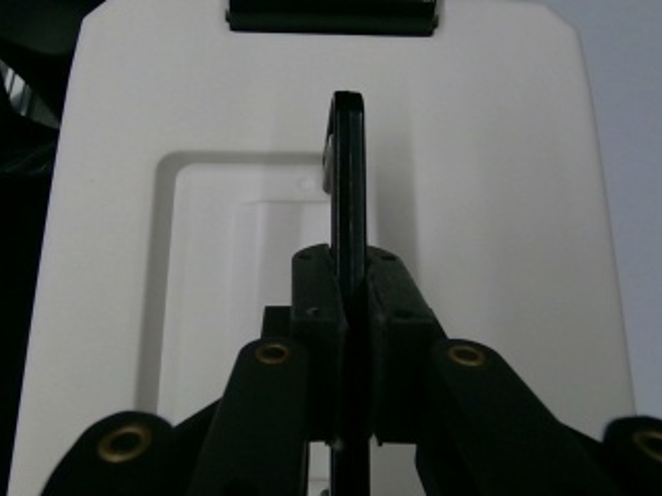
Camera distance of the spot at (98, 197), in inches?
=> 5.2
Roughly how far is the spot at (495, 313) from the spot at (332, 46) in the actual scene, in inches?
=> 4.1
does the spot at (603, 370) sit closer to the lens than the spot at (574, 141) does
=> Yep
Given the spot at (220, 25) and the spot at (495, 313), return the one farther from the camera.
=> spot at (220, 25)
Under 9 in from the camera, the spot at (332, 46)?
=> Yep
